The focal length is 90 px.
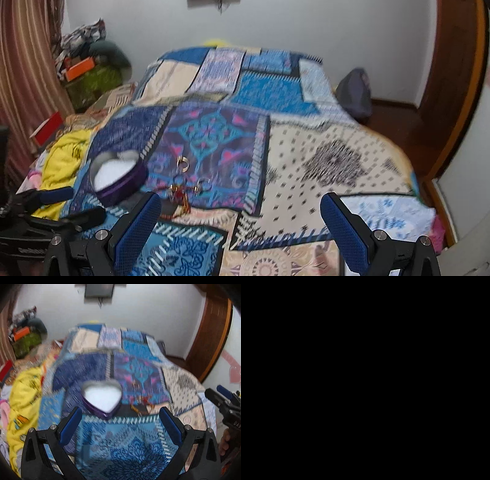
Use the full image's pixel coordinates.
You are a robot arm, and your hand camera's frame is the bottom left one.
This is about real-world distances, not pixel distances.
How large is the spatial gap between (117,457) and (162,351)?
162.4 centimetres

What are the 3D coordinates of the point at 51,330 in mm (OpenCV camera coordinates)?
(-1178, -849, 1057)

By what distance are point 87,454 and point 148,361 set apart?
0.401m

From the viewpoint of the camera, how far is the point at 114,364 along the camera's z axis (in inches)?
12.57

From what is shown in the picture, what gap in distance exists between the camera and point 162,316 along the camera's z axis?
47.03 inches

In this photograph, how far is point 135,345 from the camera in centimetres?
65.4

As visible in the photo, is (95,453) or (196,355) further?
(196,355)

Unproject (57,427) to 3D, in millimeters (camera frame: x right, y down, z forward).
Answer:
(-59, 43, 63)

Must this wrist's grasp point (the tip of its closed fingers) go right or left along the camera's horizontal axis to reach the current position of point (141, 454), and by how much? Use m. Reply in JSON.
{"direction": "right", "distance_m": 0.040}

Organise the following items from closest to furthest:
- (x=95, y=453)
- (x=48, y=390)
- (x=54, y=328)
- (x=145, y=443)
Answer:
1. (x=95, y=453)
2. (x=145, y=443)
3. (x=48, y=390)
4. (x=54, y=328)

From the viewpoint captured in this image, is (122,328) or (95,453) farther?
(122,328)

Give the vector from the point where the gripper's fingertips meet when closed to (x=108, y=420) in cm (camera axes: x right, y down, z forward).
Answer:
(-2.6, 5.0, 5.4)

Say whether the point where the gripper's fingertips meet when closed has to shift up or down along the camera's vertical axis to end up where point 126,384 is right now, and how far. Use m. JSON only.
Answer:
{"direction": "up", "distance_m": 0.026}

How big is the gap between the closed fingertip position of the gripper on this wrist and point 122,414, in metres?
0.088

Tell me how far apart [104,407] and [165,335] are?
1.839 m

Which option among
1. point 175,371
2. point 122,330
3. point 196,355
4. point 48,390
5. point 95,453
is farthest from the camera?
point 196,355

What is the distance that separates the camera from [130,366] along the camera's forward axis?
0.322m

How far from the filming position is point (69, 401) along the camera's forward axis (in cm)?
20.4

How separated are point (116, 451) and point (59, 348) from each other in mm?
748

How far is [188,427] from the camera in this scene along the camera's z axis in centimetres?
6.2

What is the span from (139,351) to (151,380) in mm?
375

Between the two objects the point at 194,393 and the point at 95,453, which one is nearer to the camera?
the point at 95,453

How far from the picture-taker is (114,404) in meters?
0.185

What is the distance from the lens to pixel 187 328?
4.406 feet

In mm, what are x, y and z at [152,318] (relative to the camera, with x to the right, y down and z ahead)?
(532, -1055, 1227)

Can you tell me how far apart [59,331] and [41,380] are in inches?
52.62

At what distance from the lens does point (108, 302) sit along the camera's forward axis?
3.203ft
